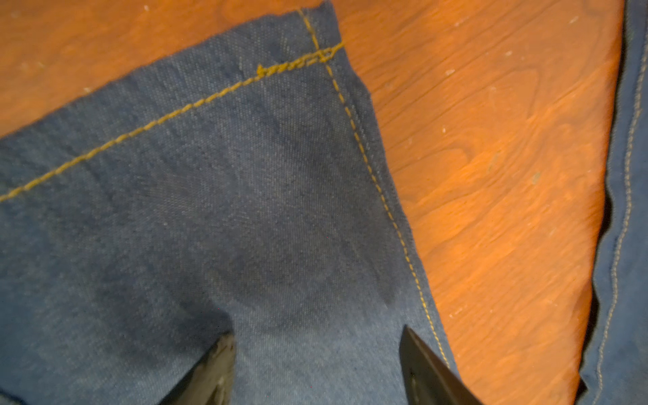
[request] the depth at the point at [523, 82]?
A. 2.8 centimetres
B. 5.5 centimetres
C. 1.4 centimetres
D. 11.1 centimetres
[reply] D. 11.1 centimetres
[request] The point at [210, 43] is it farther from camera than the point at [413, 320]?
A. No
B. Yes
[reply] A. No
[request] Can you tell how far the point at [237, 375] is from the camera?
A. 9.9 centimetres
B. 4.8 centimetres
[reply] A. 9.9 centimetres
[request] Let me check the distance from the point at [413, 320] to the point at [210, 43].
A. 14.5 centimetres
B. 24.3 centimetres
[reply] A. 14.5 centimetres
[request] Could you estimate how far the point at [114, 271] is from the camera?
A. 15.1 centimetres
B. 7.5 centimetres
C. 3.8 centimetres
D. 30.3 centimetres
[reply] B. 7.5 centimetres
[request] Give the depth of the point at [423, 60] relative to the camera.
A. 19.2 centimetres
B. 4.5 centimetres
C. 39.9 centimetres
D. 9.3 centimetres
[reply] D. 9.3 centimetres
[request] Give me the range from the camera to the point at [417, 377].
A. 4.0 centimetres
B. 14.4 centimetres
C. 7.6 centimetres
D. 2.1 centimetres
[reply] C. 7.6 centimetres
